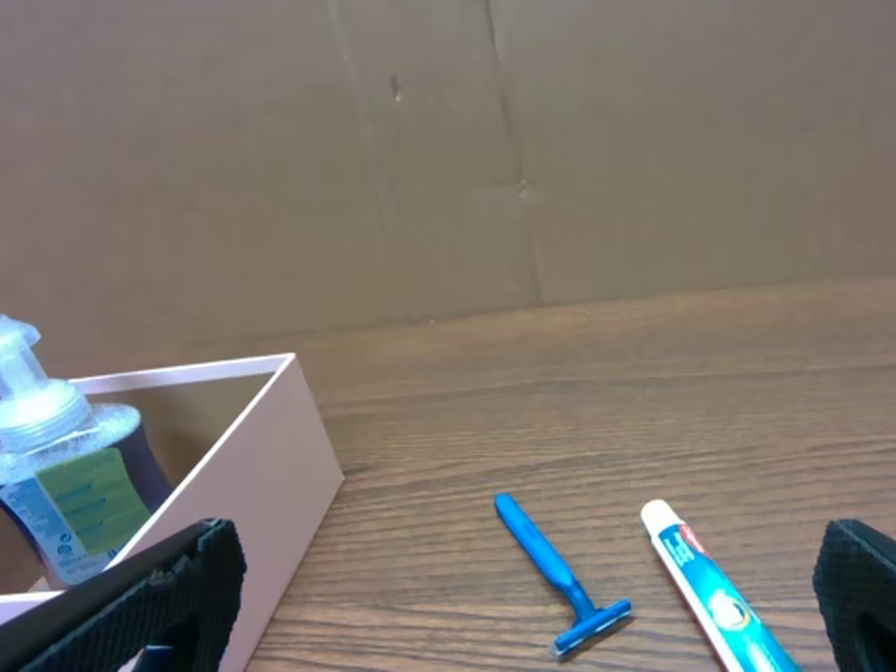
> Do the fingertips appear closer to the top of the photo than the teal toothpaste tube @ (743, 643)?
Yes
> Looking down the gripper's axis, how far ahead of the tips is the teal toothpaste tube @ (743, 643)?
10.3 centimetres
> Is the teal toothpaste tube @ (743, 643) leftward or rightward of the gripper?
Right
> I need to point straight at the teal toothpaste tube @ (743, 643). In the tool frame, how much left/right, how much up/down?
9.2 centimetres right; 15.0 centimetres down
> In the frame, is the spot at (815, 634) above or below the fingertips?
Below
